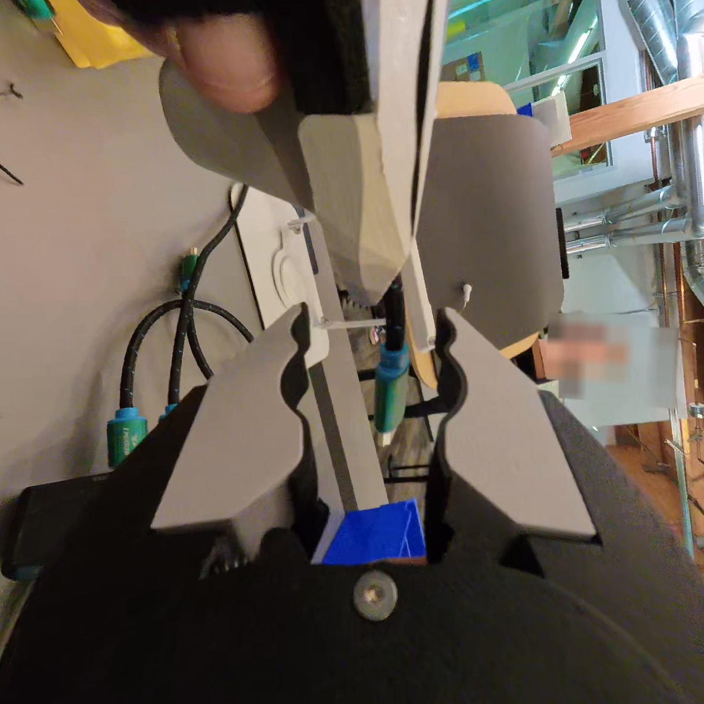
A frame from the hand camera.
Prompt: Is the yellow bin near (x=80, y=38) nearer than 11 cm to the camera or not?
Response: no

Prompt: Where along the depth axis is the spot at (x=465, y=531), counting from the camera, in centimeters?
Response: around 7.1 cm

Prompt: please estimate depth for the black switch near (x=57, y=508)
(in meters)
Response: around 0.186 m

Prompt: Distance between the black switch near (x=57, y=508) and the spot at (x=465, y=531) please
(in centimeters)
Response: around 20.4 cm

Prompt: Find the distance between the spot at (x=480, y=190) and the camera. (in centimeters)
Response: around 43.0 cm

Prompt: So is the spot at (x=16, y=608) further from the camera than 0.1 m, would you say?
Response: yes

